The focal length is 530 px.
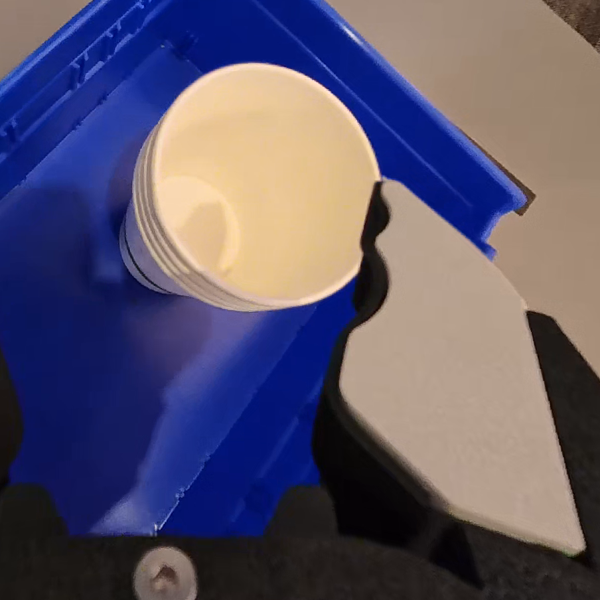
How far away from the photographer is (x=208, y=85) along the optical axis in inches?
7.18

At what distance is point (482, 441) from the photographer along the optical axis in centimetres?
7.7

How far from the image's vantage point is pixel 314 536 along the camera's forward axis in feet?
0.197

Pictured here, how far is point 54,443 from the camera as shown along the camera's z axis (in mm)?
273

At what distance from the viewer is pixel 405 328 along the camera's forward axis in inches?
3.52

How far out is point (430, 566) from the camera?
0.196 ft

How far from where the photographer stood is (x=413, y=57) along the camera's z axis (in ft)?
1.325

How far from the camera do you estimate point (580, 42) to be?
48.2cm

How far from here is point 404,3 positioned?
1.324 ft
